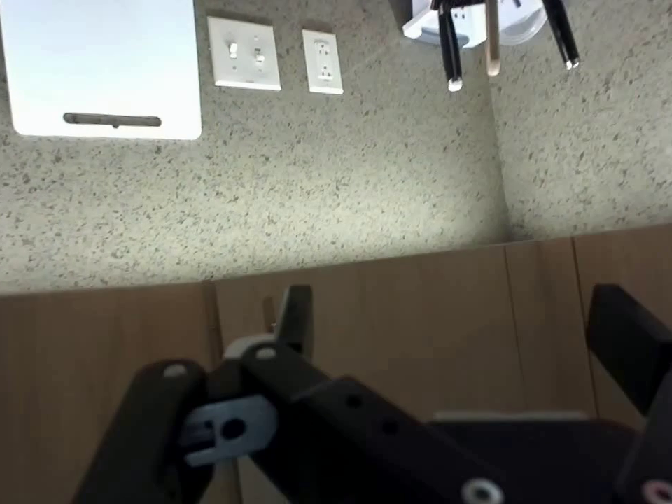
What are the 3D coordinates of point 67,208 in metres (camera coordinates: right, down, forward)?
(-0.366, -0.059, 0.720)

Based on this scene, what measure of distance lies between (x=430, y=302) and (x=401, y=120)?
50.0 cm

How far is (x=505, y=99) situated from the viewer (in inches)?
44.42

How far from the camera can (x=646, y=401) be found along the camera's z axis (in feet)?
0.417

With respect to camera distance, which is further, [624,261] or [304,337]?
[624,261]

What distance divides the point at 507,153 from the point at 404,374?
71.1 cm

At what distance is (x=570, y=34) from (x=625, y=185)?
328 millimetres

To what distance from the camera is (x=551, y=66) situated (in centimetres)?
103.1

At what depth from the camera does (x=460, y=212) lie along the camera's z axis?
42.24 inches

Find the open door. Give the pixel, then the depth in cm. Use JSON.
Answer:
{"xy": [85, 351], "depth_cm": 44.9}

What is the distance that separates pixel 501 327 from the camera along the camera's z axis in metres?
0.692

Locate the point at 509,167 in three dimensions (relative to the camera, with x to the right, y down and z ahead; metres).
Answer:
(0.388, -0.188, 1.130)

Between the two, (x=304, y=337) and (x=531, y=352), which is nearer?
(x=304, y=337)

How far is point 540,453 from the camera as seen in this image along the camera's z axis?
8.6 cm

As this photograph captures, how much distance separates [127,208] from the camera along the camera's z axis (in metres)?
0.757

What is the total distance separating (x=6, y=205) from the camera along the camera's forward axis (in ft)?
2.251

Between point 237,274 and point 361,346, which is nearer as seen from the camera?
point 361,346

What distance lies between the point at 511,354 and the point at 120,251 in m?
0.568
